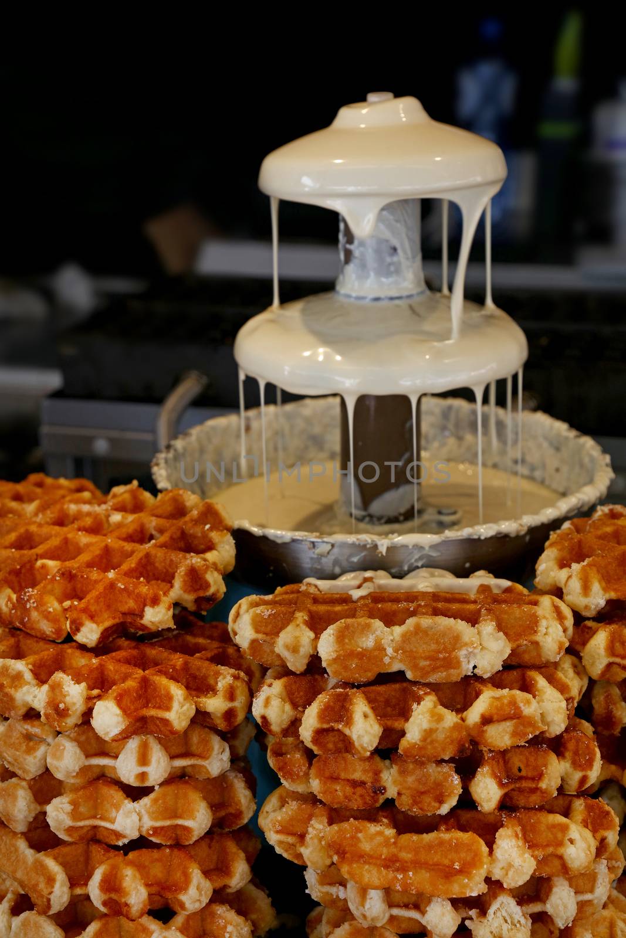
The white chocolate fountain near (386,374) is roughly 22.8 centimetres across.
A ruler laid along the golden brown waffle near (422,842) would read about 15.4 centimetres.
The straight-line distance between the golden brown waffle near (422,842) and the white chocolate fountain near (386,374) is 24.3 centimetres.
